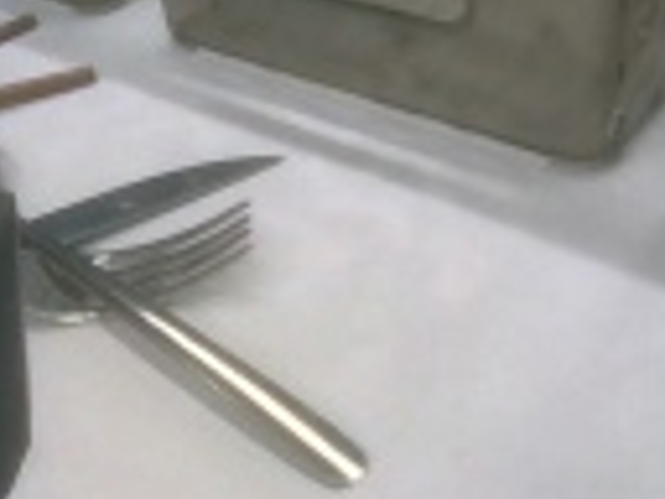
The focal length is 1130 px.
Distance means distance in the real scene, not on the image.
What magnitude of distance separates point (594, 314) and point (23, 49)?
21.0 cm

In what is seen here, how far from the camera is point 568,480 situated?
209 mm

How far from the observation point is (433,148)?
29.2cm

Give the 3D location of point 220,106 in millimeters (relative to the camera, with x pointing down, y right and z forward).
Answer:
(-41, -32, 320)

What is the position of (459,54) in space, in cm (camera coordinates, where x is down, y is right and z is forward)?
(-4.8, 3.1, 27.7)

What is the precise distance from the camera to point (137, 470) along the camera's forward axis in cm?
22.1

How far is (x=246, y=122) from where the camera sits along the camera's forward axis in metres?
0.31

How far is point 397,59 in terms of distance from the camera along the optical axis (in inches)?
11.46

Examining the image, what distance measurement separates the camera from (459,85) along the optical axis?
28.3 centimetres

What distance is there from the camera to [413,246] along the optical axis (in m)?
0.26

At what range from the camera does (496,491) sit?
8.24 inches

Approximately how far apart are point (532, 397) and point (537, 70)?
0.08m

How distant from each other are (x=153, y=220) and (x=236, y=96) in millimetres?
57

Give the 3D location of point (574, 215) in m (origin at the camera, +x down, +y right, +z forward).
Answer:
(-0.008, 0.056, 0.266)

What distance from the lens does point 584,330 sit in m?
0.24
